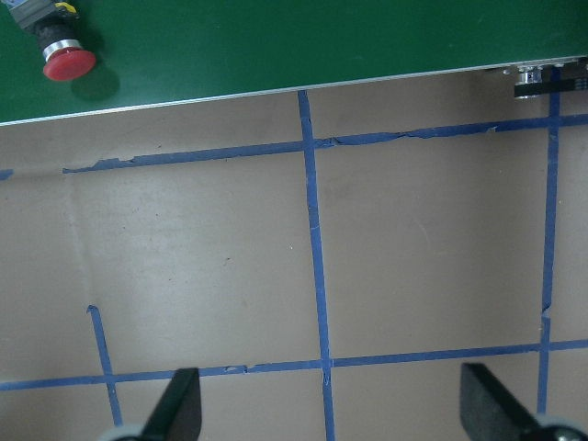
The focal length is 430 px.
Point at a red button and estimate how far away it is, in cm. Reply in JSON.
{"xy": [68, 64], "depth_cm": 32.5}
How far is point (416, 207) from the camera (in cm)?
43.3
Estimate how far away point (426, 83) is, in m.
0.41
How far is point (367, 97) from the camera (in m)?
0.41
